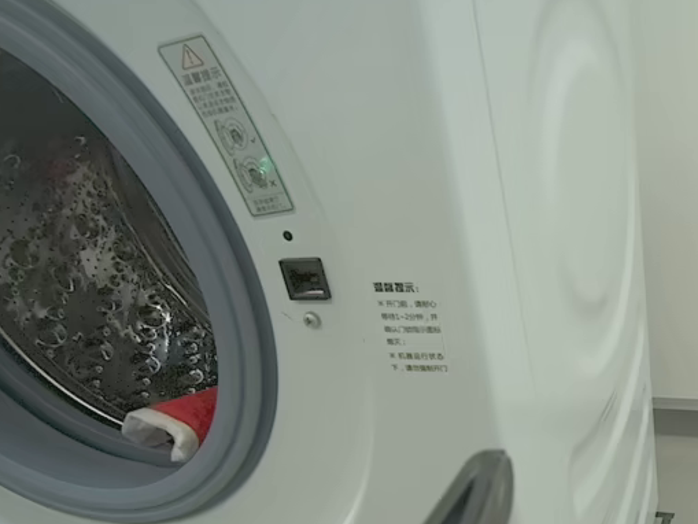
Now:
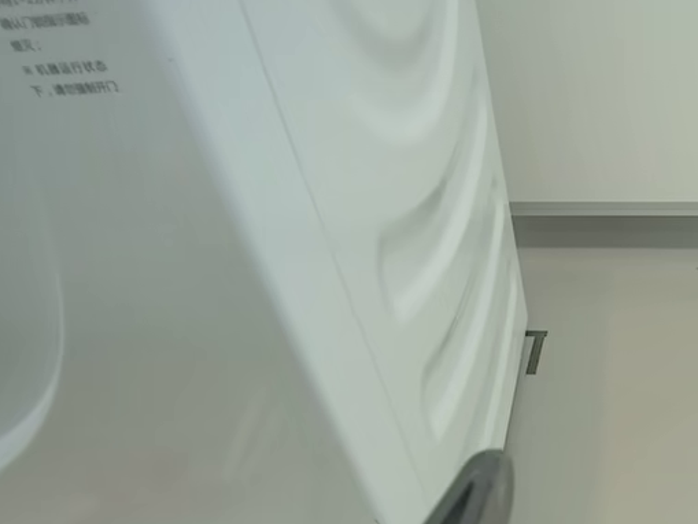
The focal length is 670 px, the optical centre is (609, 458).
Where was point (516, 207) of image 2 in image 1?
[658, 402]
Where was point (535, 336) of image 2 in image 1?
[663, 517]
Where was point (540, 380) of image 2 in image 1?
out of view
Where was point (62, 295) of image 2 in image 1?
[364, 491]
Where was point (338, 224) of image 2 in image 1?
[552, 445]
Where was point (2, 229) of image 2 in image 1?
[330, 442]
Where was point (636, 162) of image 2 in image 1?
out of view
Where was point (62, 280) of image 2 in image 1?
[368, 482]
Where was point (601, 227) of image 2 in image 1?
out of view
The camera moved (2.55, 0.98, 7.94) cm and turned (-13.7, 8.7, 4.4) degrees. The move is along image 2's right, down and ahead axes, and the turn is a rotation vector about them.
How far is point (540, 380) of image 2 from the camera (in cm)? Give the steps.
Match in image 1: out of view, so can't triangulate
Depth by eye ≈ 76.5 cm
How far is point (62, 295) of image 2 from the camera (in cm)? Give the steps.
Match in image 1: (364, 491)
Lens distortion: too large to triangulate
Depth by eye ≈ 26.2 cm
